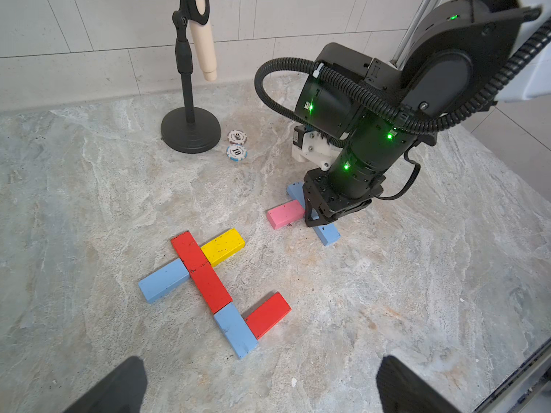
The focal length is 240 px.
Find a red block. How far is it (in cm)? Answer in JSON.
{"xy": [273, 309], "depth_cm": 32.8}
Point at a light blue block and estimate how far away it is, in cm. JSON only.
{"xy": [230, 320], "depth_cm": 31.2}
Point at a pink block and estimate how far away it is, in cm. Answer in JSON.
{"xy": [285, 213], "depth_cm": 40.6}
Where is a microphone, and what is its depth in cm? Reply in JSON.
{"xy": [200, 31], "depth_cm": 37.0}
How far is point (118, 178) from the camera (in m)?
0.412
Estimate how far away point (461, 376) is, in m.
0.333
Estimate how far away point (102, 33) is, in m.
0.448
